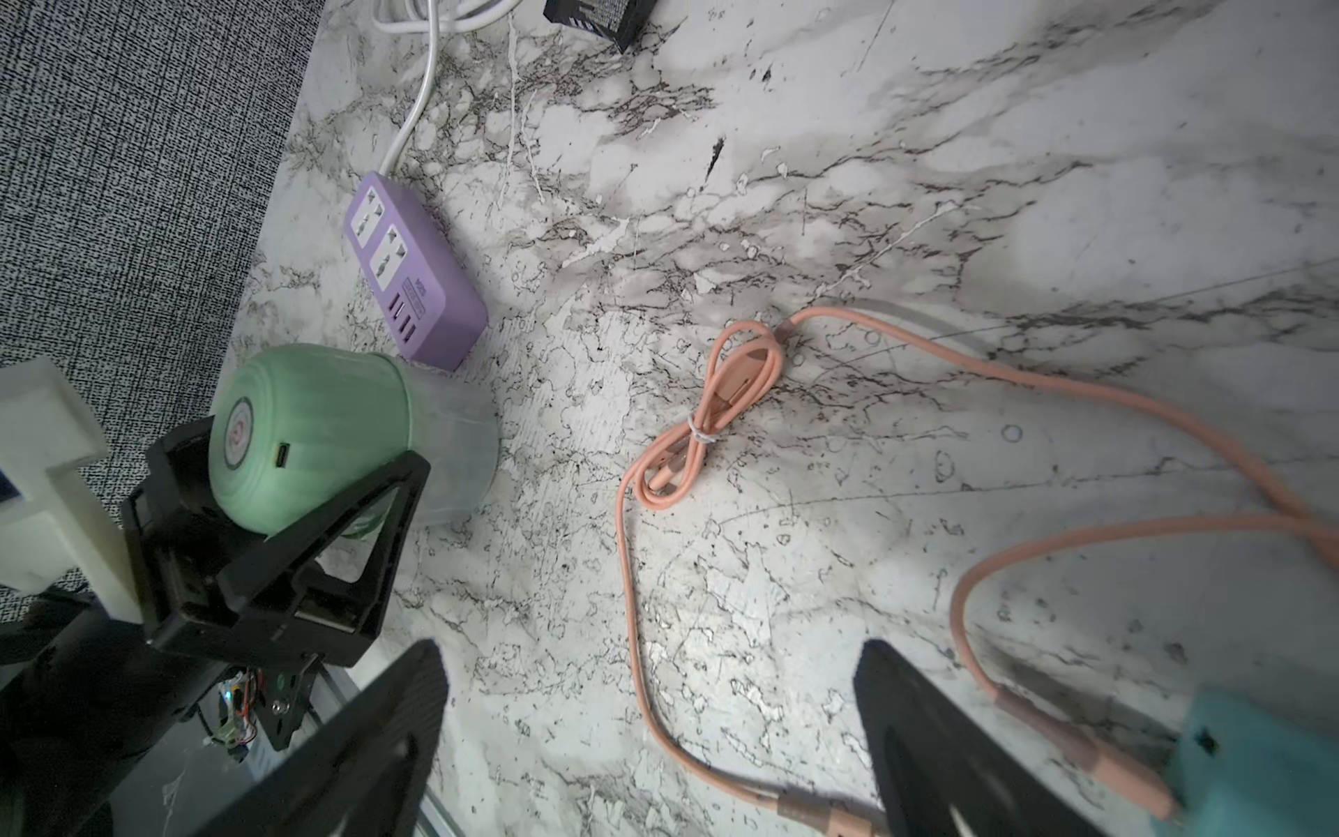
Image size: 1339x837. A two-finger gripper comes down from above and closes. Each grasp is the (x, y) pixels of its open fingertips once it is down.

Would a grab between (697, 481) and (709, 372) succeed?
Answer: No

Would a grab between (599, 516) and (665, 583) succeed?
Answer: No

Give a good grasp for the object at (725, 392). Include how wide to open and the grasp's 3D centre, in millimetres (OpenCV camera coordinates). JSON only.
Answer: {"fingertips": [[674, 399], [735, 464]], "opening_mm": 41, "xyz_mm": [23, 10, 208]}

